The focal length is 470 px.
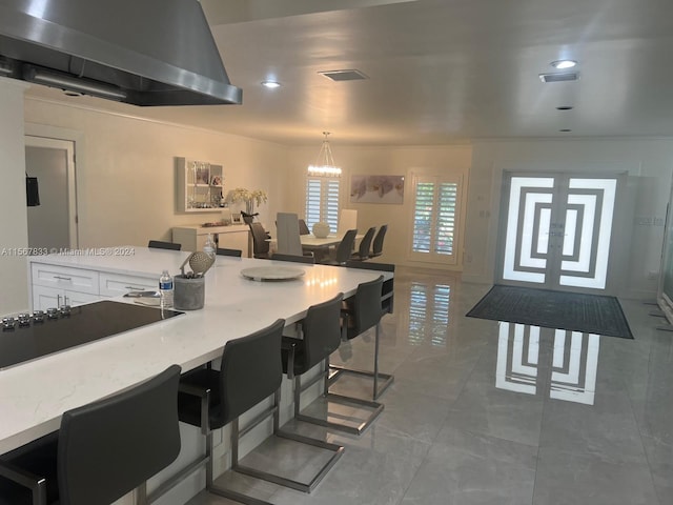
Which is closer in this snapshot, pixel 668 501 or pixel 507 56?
pixel 668 501

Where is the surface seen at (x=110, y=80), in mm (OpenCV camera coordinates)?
(-1057, -806, 2219)

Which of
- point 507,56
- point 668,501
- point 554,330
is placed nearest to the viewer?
point 668,501

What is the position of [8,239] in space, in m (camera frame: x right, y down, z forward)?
(-3.26, -0.13, 4.71)

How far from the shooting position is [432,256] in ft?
31.0

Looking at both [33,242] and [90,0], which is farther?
[33,242]

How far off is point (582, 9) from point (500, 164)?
5.63 m

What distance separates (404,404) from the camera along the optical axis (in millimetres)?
3346

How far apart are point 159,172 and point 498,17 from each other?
19.0 ft

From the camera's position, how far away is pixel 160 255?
3914 mm

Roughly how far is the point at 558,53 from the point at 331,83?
72.8 inches

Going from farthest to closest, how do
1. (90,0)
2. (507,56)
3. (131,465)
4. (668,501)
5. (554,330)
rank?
(554,330) → (507,56) → (668,501) → (90,0) → (131,465)

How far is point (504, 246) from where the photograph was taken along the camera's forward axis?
26.3ft

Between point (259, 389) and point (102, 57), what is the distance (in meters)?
1.36

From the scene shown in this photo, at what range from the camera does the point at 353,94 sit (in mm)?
4559

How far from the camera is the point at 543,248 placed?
7.79m

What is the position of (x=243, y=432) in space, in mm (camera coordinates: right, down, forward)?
(-495, 959, 2518)

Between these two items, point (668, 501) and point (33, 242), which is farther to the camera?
point (33, 242)

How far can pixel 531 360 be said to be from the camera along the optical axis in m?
4.35

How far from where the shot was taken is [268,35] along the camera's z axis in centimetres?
294

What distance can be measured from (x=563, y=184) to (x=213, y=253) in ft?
22.0

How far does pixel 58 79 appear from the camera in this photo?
197 cm

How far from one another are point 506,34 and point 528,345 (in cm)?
312
